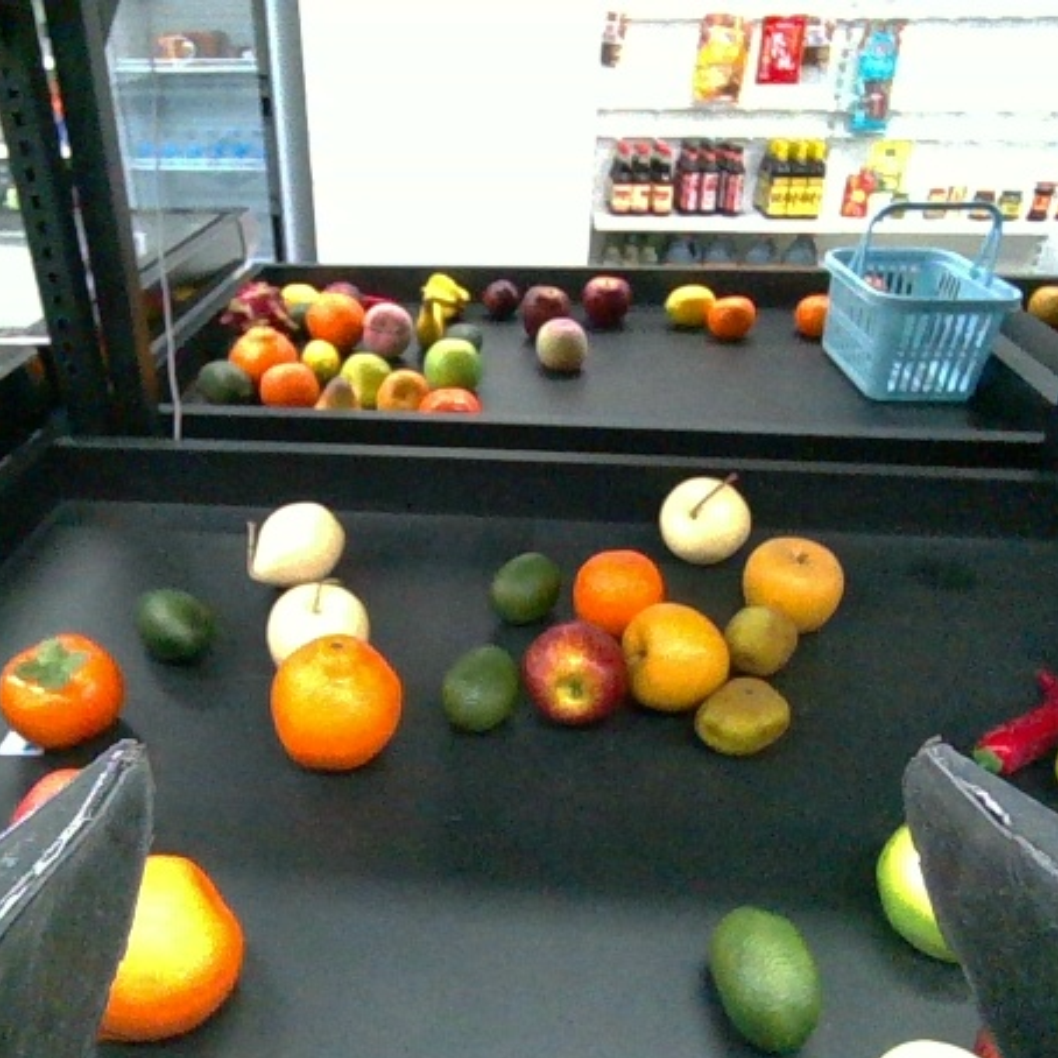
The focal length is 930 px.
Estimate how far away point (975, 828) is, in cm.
8.8
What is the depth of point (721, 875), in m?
0.606
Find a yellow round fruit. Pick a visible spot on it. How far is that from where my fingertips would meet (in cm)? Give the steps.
Where the fingertips would meet: pixel (518, 779), depth ≈ 10.0 cm
Yellow round fruit: pixel (672, 656), depth ≈ 71.6 cm
Ahead = object depth - fingertip depth = 71.6 - 10.0 = 61.6 cm
Right of the fingertips ≈ 16.7 cm
Down from the fingertips ≈ 4.3 cm
Straight-line distance = √(ahead² + right² + down²) = √(61.6² + 16.7² + 4.3²) = 64.0 cm
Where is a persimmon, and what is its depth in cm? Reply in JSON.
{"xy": [61, 686], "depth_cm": 67.6}
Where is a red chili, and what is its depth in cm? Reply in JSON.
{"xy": [1028, 725], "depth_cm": 69.2}
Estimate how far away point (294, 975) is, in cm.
54.5
